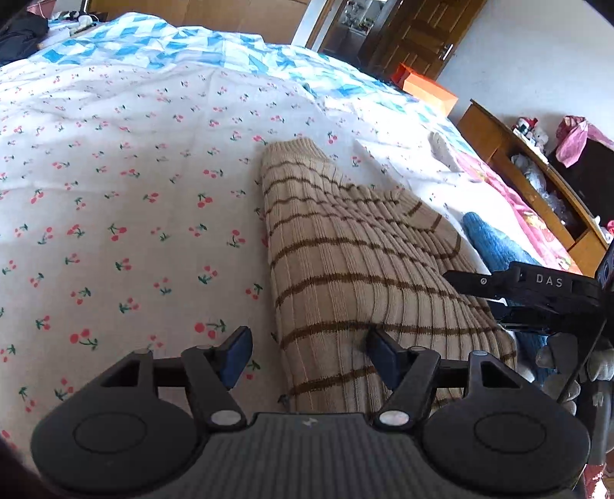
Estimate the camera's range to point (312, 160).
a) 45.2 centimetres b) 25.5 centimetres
b) 25.5 centimetres
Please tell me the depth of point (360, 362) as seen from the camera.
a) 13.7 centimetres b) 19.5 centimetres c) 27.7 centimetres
a) 13.7 centimetres
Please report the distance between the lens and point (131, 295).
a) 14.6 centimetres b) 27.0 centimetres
a) 14.6 centimetres
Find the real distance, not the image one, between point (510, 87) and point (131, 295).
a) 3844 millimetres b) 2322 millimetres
b) 2322 millimetres
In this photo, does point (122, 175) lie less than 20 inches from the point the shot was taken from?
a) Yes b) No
a) Yes
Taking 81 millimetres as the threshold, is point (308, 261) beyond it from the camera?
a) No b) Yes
b) Yes
